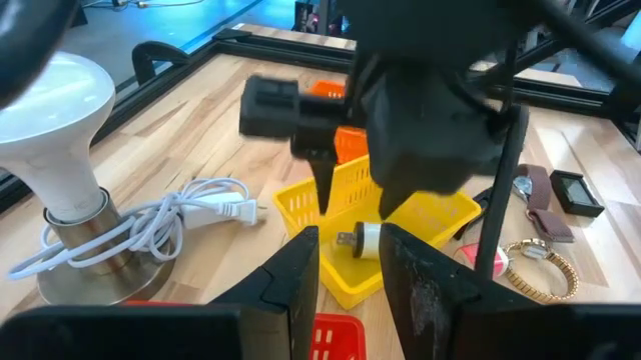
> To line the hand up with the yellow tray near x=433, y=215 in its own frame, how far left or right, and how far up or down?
The sideways and vertical offset from the gripper's axis to the yellow tray near x=433, y=215 is 9.9 centimeters right and 8.6 centimeters down.
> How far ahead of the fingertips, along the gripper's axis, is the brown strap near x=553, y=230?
For the fingertips to be even with the brown strap near x=553, y=230, the arm must advance 19.3 centimeters.
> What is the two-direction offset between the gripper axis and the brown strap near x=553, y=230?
Aligning the claw with the brown strap near x=553, y=230 in the tool frame takes 22.2 centimeters right and 10.0 centimeters down.
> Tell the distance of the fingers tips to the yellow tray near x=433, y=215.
Distance from the fingertips to the yellow tray: 23.7 centimeters.
